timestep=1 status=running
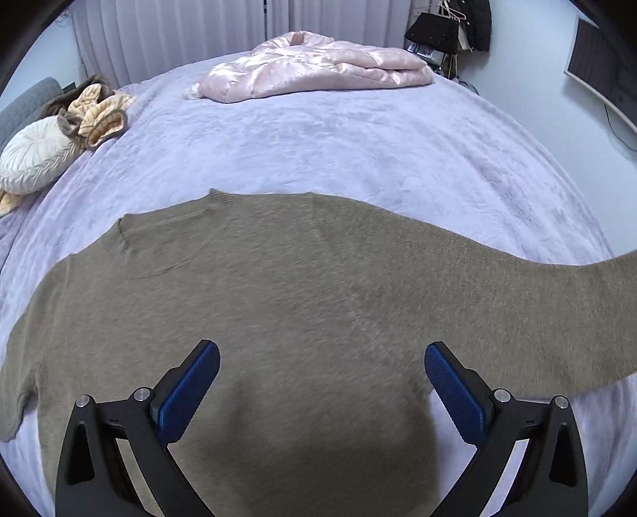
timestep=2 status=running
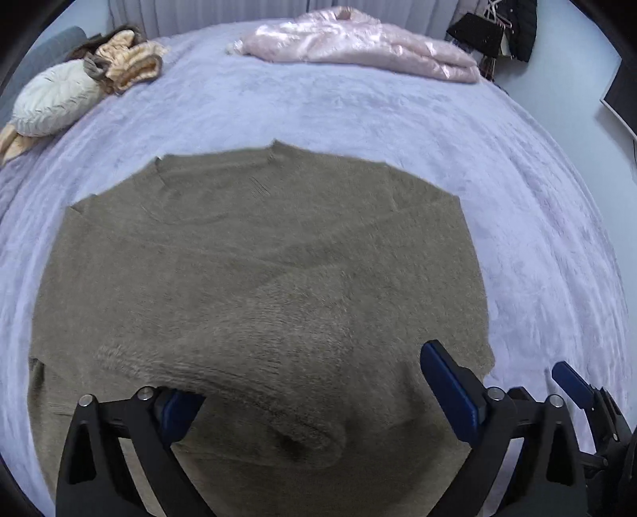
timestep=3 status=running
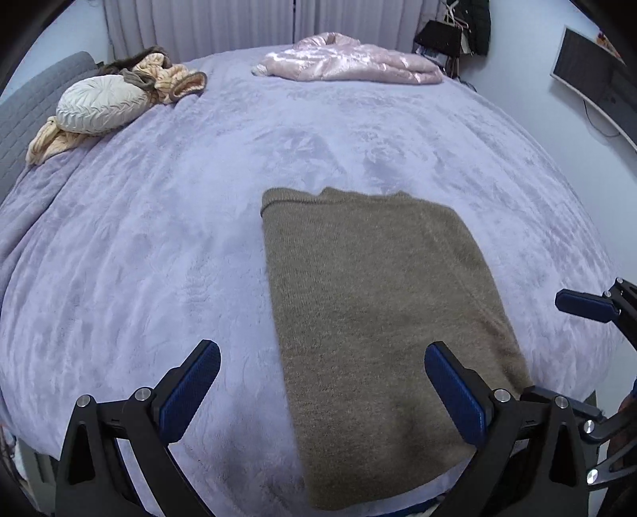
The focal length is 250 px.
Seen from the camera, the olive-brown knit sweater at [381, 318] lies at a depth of 178 mm.
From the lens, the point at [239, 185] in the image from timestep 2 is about 200 mm away.
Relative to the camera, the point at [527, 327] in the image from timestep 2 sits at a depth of 167 mm.
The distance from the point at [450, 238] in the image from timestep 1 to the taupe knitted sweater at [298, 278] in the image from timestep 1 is 161 mm.
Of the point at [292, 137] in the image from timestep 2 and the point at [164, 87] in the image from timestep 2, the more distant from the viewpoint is the point at [164, 87] in the image from timestep 2.
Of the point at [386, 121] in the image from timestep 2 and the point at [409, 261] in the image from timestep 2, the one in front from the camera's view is the point at [409, 261] in the image from timestep 2.
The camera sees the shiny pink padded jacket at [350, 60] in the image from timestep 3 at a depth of 531 mm.
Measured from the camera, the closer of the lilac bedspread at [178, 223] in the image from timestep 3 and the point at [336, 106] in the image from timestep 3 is the lilac bedspread at [178, 223] in the image from timestep 3.
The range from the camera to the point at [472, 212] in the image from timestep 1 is 252 mm.
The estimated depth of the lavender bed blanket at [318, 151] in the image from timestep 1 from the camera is 294 mm.
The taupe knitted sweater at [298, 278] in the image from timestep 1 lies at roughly 210 mm from the camera.
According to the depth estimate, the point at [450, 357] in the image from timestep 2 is 90 mm from the camera.
